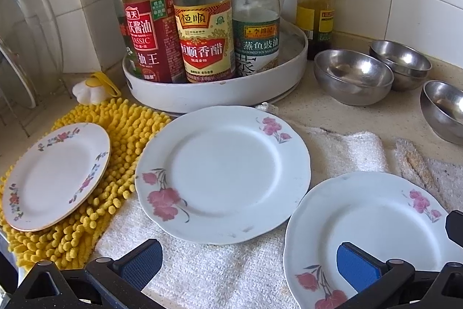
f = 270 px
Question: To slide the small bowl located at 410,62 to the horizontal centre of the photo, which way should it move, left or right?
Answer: left

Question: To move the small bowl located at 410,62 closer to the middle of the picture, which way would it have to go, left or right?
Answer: left

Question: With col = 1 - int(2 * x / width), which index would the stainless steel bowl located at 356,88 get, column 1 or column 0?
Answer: column 0

